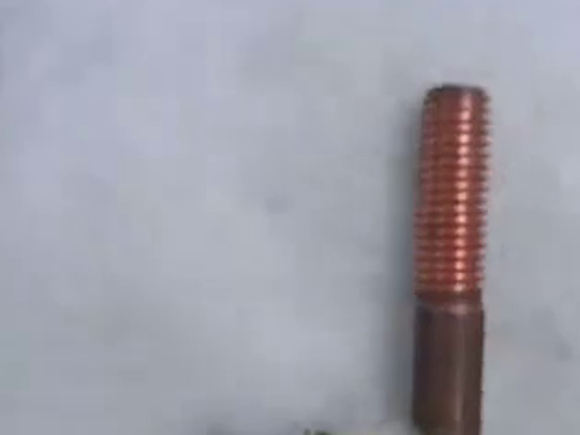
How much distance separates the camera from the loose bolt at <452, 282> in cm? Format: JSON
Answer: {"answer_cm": 11.3}
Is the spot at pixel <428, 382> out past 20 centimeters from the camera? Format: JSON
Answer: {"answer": false}
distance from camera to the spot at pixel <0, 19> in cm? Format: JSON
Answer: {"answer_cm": 12.0}
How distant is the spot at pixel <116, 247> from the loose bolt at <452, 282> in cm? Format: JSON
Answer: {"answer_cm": 4.8}
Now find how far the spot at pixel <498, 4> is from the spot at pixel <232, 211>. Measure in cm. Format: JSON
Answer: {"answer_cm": 4.7}
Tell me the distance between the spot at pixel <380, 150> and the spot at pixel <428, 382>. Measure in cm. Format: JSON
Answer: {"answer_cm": 3.4}
